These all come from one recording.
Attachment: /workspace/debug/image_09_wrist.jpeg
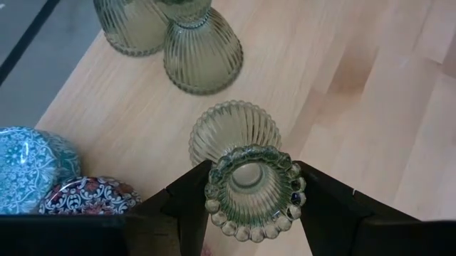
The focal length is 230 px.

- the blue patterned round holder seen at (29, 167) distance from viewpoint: 14.2 centimeters
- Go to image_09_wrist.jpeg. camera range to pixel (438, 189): 31.4 centimeters
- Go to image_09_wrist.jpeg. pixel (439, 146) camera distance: 32.5 centimeters
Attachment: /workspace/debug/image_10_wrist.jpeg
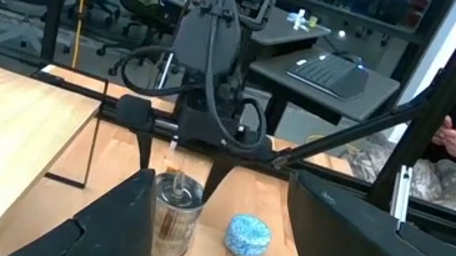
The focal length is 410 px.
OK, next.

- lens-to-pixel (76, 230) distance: 6.7 centimeters
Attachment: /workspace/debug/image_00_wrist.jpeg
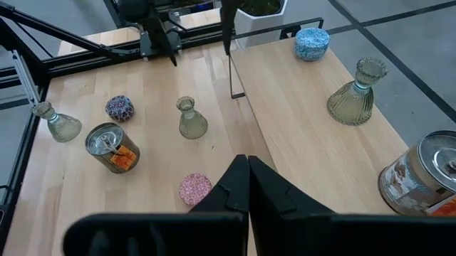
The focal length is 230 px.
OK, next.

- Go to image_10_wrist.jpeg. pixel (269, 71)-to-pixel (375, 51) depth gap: 258.8 centimeters
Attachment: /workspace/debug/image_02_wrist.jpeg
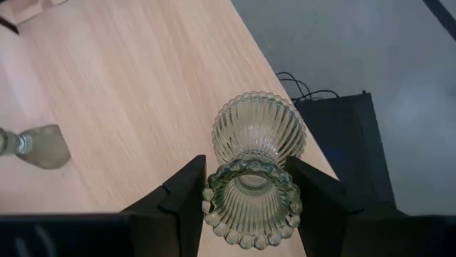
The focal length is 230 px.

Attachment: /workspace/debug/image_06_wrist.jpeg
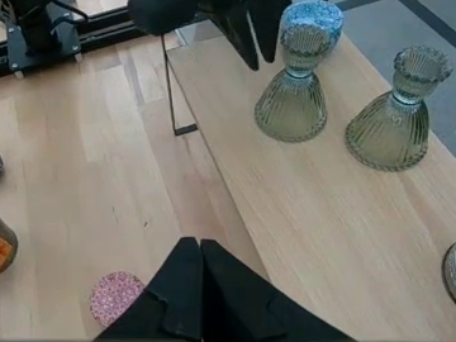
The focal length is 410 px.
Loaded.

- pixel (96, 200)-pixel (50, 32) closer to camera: pixel (96, 200)
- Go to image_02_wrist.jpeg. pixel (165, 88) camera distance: 20.9 centimeters
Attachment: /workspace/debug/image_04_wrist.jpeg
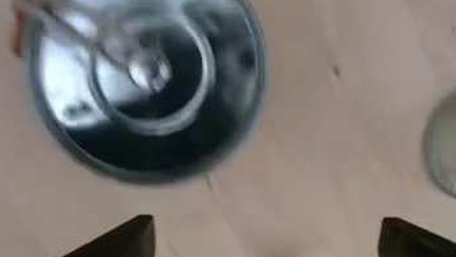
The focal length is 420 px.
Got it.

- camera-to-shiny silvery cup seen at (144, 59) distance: 13.6 centimeters
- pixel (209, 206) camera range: 23.6 centimeters
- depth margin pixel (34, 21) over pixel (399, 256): 3.8 centimeters
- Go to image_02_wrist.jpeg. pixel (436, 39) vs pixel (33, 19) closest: pixel (33, 19)
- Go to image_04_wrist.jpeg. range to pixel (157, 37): 13.6 centimeters
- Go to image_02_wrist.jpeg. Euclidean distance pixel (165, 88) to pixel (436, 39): 158.0 centimeters
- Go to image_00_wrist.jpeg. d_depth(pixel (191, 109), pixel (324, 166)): 17.0 centimeters
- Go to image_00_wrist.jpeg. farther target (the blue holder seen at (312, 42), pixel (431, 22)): pixel (431, 22)
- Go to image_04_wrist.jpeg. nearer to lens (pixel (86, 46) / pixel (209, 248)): pixel (86, 46)
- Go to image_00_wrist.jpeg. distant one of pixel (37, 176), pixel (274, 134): pixel (37, 176)
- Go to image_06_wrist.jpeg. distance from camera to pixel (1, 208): 52.2 centimeters
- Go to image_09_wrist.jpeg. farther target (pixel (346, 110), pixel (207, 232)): pixel (346, 110)
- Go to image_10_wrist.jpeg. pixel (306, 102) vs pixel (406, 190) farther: pixel (306, 102)
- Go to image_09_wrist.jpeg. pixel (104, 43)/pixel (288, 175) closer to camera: pixel (288, 175)
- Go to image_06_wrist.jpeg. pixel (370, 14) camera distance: 210.8 centimeters
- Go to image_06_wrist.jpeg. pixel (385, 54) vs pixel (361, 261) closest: pixel (361, 261)
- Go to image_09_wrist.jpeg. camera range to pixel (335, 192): 7.3 centimeters
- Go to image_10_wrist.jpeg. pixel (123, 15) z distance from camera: 340.3 centimeters
